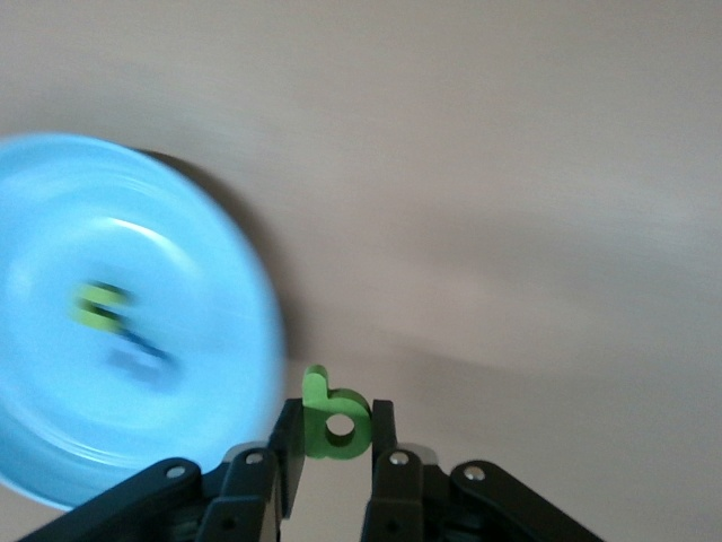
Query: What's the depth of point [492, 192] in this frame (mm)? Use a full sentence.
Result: In camera coordinates, point [492, 192] has a depth of 210 mm.
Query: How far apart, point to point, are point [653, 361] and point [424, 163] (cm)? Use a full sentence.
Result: Point [653, 361] and point [424, 163] are 15.2 cm apart.
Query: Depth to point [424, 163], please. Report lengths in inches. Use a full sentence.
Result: Point [424, 163] sits 8.3 in from the camera.
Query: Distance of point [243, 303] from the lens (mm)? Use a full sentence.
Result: The distance between the lens and point [243, 303] is 212 mm.
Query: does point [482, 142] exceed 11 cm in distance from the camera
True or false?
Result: true
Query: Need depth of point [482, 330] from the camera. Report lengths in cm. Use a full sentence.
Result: The camera is separated from point [482, 330] by 22.3 cm.
